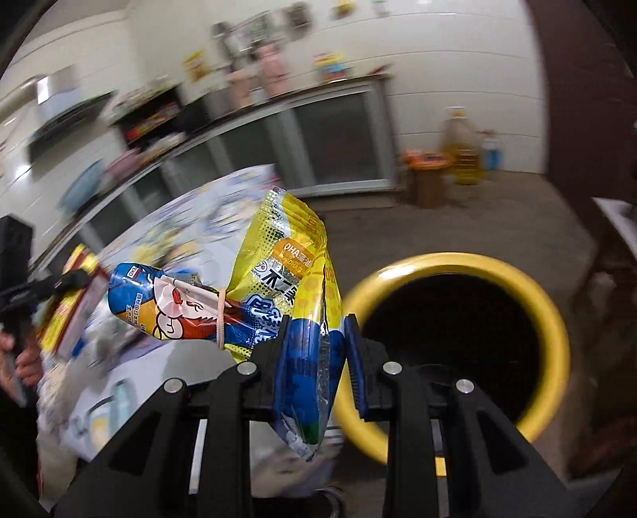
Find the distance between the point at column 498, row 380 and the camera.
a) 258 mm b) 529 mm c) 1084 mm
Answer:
a
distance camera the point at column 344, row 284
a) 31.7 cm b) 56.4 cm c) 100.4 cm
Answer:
c
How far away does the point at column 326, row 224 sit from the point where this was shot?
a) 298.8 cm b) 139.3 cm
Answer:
b
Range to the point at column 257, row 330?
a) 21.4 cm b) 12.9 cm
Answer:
b
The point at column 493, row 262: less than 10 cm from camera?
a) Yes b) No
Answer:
b
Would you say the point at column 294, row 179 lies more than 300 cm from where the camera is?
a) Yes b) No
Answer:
b
